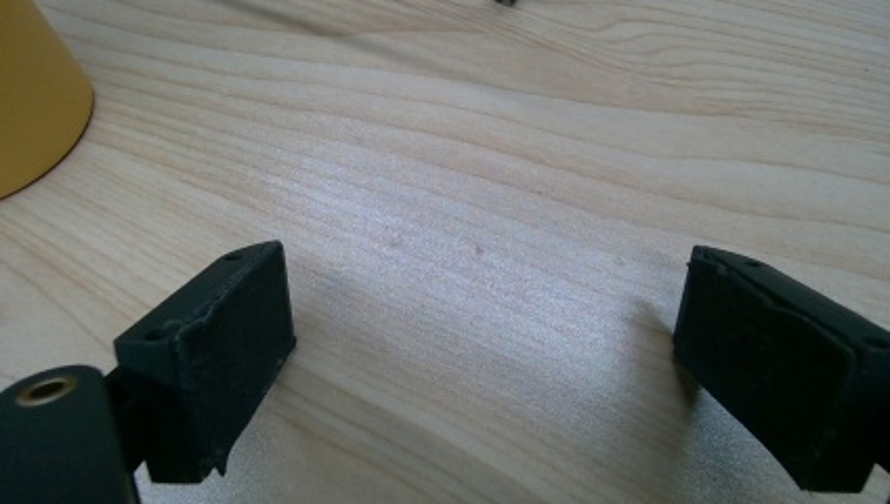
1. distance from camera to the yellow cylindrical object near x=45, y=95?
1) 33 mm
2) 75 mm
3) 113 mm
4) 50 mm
3) 113 mm
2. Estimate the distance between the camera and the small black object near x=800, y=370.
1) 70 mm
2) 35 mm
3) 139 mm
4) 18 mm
1) 70 mm
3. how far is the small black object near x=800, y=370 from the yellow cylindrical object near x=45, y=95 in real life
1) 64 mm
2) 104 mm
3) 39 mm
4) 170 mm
4) 170 mm
